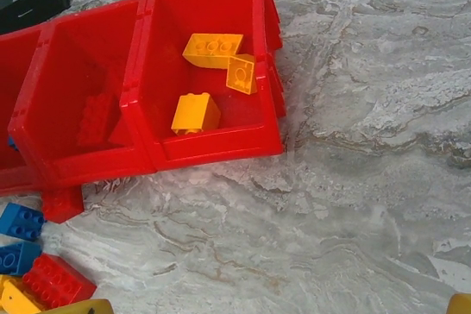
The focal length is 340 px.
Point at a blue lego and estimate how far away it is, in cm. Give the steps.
Position in the image: (21, 222)
Endpoints: (17, 237), (25, 207)
Size in pixels = sqrt((25 - 17)^2 + (237 - 207)^2) = 31 px
Physical size: about 3.0 cm
Distance = focal length * physical size / size in pixels = 340 * 3.0 / 31 = 32.9 cm
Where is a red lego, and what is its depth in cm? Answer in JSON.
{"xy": [56, 284], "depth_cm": 30.1}
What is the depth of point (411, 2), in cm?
34.5
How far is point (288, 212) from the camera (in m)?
0.29
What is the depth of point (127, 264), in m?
0.32
